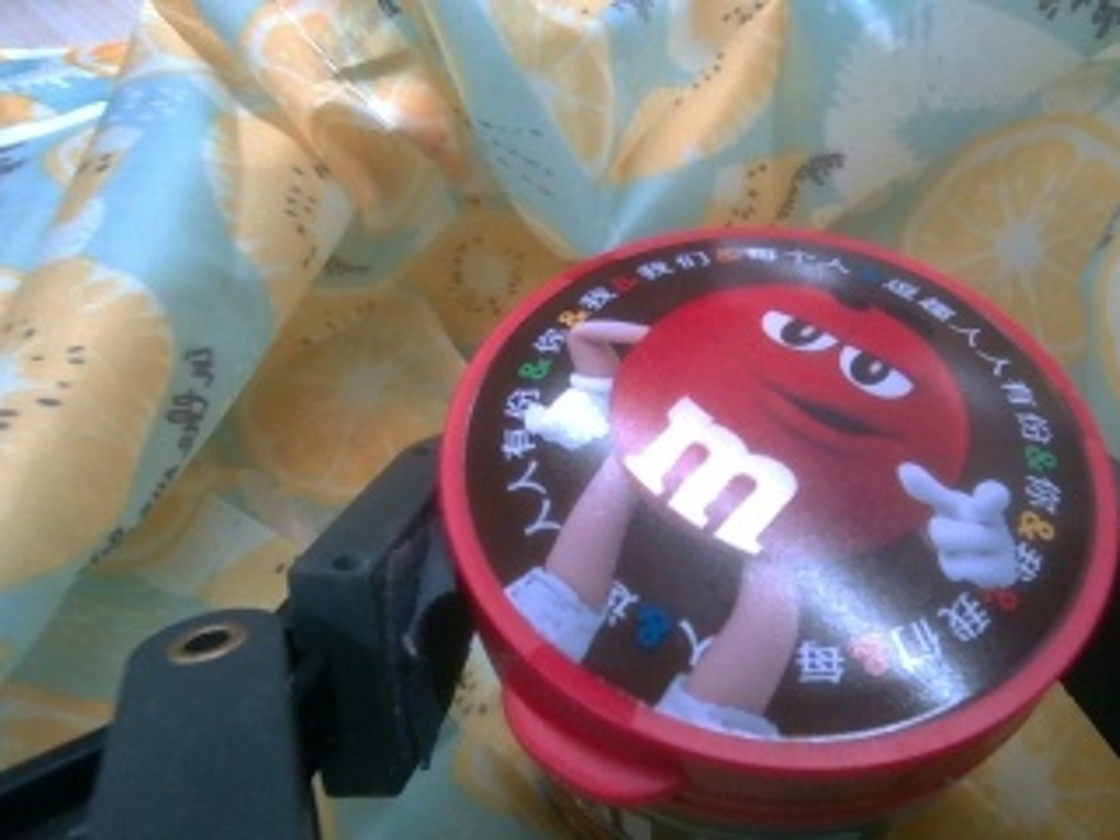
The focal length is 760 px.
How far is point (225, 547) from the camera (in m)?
0.148
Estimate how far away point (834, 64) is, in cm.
14.0
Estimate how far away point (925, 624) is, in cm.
6.5
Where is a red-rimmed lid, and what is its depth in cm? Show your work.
Position in the image: (782, 512)
Edges: (453, 544), (1106, 463)
Span in the image = √((1106 − 453)² + (544 − 463)²) = 658 px
True span ≈ 6.4 cm
Distance from the camera = focal length × true span / span in the image = 760 × 6.4 / 658 = 7.4 cm
